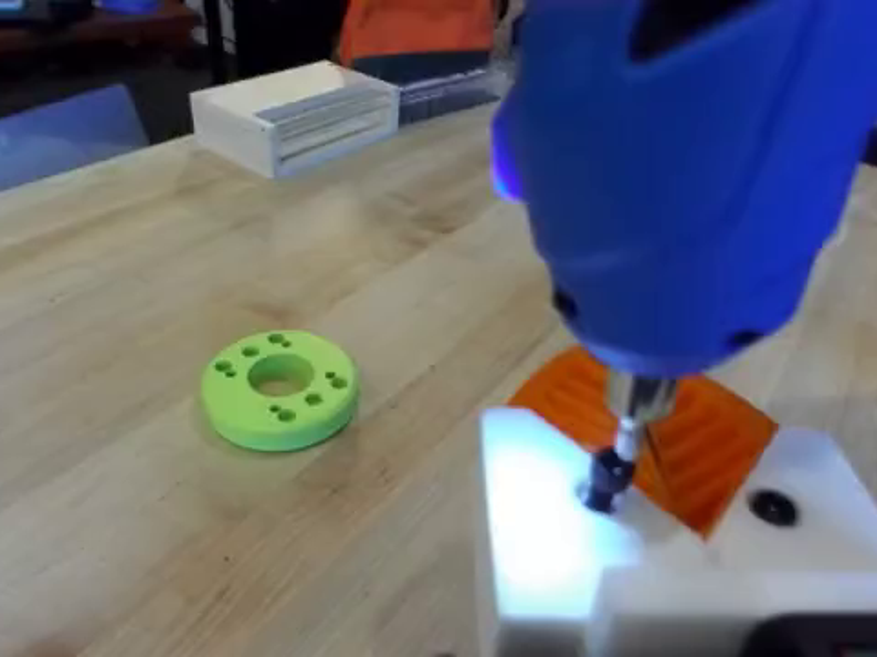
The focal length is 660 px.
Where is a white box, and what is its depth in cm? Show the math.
Position in the image: (296, 112)
Opposite edges: (198, 144), (399, 95)
Size in pixels = √((399 - 198)² + (144 - 95)²) = 207 px
Physical size ≈ 21.4 cm
Depth = focal length · physical size / size in pixels = 660 · 21.4 / 207 = 68.2 cm
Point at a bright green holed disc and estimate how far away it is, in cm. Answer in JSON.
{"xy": [278, 387], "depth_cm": 40.2}
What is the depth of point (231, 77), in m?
2.815
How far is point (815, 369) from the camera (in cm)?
47.3
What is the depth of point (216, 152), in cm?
65.6
